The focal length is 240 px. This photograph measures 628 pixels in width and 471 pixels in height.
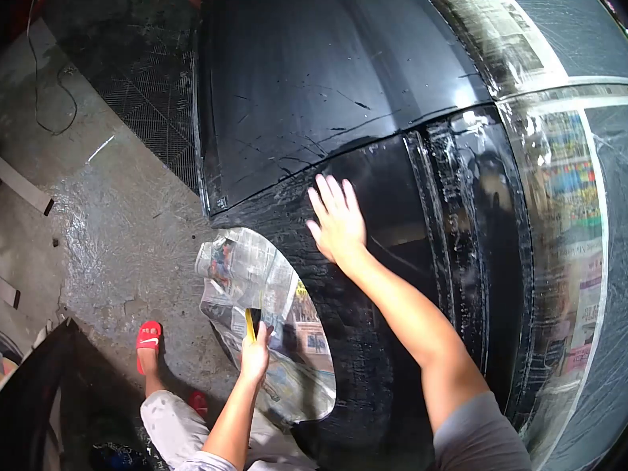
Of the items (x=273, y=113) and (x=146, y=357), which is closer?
(x=273, y=113)

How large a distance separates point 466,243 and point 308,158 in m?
0.365

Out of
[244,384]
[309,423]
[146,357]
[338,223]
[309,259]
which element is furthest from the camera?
[146,357]

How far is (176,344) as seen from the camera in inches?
38.35

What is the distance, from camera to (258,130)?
612 millimetres

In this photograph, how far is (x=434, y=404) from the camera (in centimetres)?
22.6

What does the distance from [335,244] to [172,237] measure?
968 millimetres

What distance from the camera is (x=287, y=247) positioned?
59.9 cm

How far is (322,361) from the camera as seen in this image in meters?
0.604

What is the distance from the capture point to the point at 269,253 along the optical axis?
2.337 feet

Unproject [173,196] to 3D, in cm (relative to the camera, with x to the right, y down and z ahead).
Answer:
(-71.7, -19.9, 108.5)

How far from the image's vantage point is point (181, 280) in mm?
1076

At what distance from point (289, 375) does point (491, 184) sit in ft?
2.530

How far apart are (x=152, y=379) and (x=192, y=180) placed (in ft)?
3.256

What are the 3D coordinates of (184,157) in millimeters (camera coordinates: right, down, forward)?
(-706, -423, 1146)

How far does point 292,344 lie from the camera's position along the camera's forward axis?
650 millimetres

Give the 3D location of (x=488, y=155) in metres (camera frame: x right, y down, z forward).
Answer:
(0.280, -0.128, 0.302)

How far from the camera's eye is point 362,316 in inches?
19.42

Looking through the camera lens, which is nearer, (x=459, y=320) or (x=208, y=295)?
(x=459, y=320)

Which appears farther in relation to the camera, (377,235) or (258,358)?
(377,235)

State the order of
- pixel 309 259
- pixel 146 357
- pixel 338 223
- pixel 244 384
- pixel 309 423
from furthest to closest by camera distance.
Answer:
pixel 146 357, pixel 309 423, pixel 309 259, pixel 338 223, pixel 244 384

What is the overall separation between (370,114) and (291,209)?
11.17 inches

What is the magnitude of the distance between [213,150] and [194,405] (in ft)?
3.935
